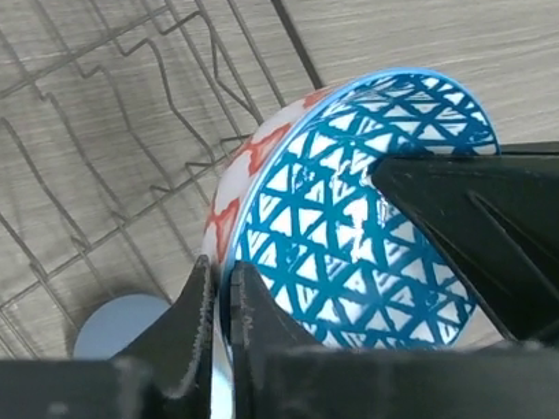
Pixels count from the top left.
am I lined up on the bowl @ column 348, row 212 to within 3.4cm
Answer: no
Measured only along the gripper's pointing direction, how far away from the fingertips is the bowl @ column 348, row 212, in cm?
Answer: About 5.0cm.
